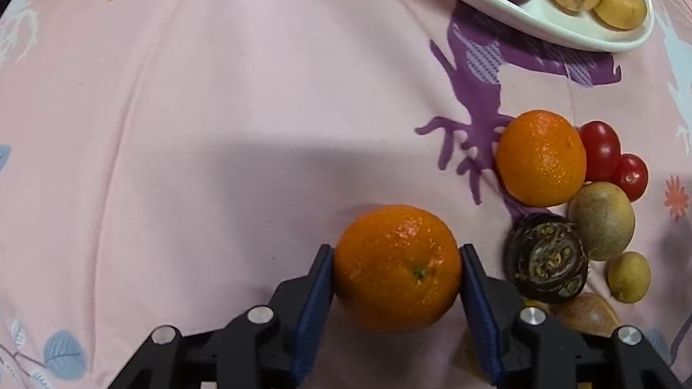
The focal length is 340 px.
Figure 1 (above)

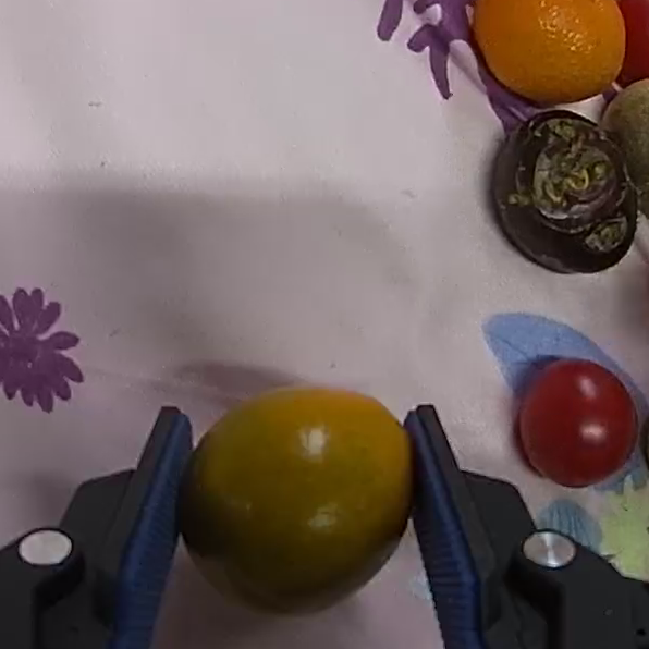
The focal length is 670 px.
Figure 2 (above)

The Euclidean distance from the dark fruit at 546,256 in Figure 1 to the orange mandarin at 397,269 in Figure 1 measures eight centimetres.
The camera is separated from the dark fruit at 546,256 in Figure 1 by thirteen centimetres.
